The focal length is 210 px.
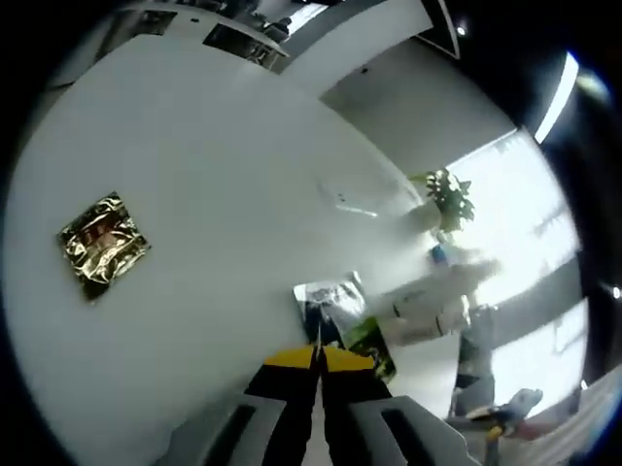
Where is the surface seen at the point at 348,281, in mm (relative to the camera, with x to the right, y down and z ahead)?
(35, 35, 255)

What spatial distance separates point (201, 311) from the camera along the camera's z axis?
0.389 ft

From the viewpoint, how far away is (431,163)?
2040 millimetres

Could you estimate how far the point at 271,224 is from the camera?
203 mm

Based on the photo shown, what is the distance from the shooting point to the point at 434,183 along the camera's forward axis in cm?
91.5

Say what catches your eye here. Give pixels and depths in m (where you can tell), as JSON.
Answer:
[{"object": "flat green sachet", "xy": [363, 335], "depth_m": 0.225}, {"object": "gold foil packet", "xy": [102, 244]}]

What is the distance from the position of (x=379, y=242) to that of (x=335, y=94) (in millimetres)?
3225

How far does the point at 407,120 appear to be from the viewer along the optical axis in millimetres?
2074

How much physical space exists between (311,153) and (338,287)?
257mm

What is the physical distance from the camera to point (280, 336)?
15.5 cm

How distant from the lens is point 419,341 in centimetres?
22.6

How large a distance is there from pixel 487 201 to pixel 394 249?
88.27 inches

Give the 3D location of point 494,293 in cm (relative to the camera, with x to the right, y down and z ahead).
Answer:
(201.7, 46.8, 171.9)

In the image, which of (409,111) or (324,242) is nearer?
(324,242)

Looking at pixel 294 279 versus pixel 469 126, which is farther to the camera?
pixel 469 126

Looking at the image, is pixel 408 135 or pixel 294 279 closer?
pixel 294 279

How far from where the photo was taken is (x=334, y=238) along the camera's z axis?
0.914ft

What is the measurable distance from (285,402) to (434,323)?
220 millimetres
